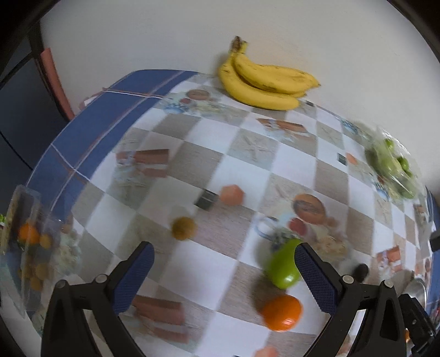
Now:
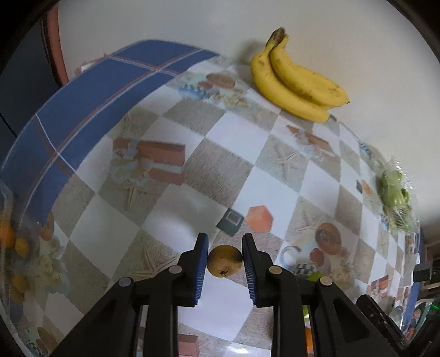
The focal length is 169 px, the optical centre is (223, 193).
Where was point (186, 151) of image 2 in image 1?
[169, 153]
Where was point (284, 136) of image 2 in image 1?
[253, 127]
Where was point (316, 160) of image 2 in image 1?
[287, 141]
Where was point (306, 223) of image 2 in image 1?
[280, 195]
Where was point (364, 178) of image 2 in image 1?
[348, 151]
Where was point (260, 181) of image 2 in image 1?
[231, 166]
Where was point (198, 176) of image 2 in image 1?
[179, 169]
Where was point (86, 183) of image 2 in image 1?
[98, 186]
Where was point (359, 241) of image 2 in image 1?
[350, 210]
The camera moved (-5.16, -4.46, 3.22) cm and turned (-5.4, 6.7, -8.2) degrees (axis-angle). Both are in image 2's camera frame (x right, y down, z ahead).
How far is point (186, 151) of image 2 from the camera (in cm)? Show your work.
Match in image 1: (169, 153)
Lens distortion: small
Corrected for the turn = (169, 153) rotated by (5.4, -6.7, 8.2) degrees = (152, 124)
Shift in x = 152 - 186 = -34 px
Pixels from centre = 152 - 223 = -71 px
Depth = (focal length * move right - pixels from centre * move ahead) / shift = (169 * (-5.16) - (-71) * 3.22) / (-34) = (-872.04 - (-228.62)) / (-34) = -643.42 / (-34) = 18.9 cm
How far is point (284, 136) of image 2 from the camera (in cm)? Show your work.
Match in image 1: (253, 127)
Lens distortion: too large to triangulate
Estimated depth: about 22.6 cm
